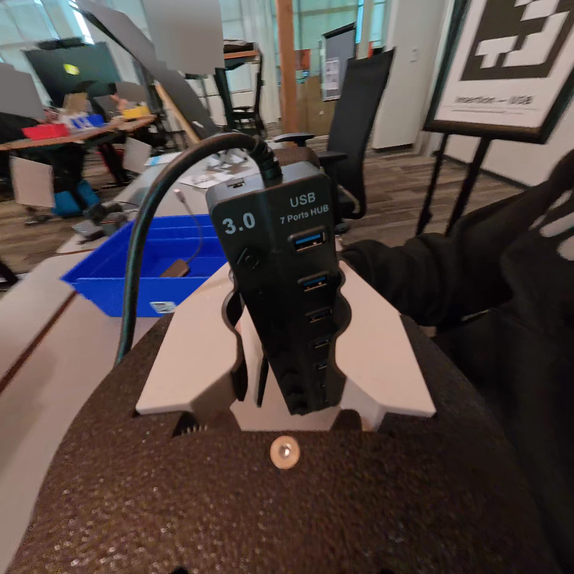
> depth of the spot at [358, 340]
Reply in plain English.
Maybe 8.2 centimetres.
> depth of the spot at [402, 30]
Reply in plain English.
Maybe 284.7 centimetres.
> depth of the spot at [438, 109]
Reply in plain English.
Maybe 54.7 centimetres.
